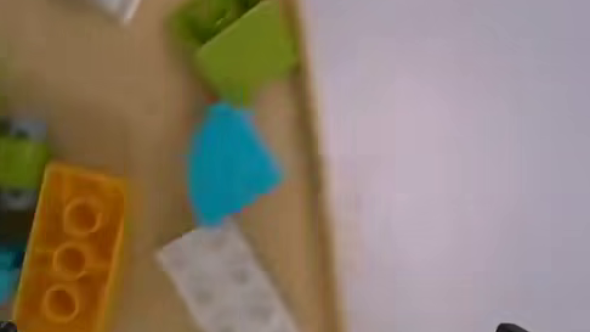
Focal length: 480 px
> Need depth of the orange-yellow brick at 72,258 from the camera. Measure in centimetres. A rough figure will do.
17
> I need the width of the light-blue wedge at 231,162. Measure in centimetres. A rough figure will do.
3
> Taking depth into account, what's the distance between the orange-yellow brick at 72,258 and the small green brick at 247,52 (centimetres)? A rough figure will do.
10
